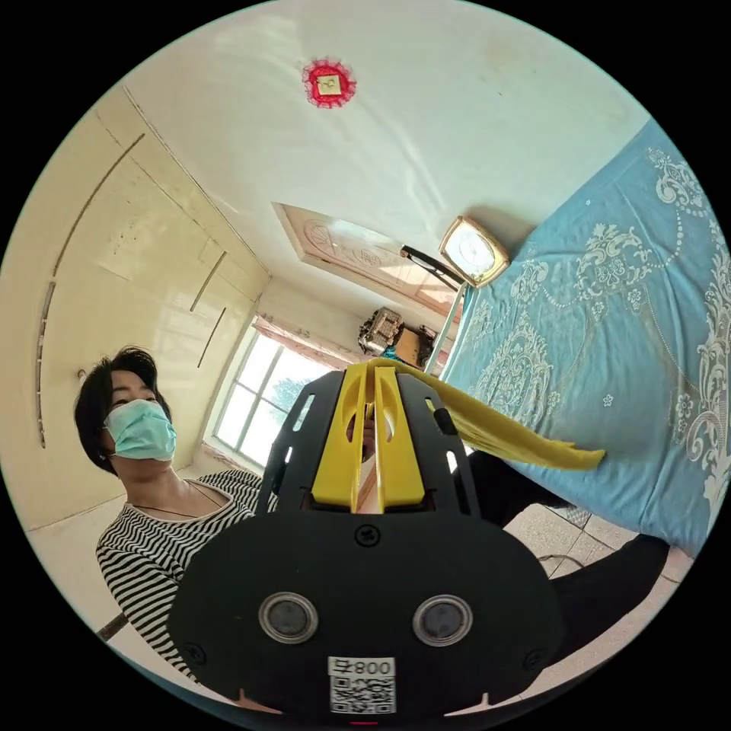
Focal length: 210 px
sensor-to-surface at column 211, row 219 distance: 6.5 feet
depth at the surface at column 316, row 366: 13.5 feet
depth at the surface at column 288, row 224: 6.8 feet
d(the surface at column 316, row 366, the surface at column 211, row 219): 10.2 feet
